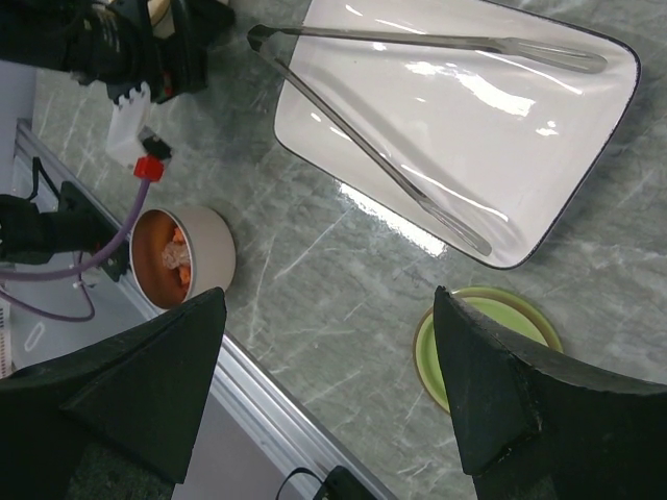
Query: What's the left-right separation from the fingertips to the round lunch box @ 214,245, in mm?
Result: Left 130 mm
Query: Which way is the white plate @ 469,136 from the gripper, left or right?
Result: Right
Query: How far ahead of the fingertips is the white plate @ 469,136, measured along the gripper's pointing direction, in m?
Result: 0.168 m
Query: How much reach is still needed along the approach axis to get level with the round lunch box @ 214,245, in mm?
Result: 196 mm
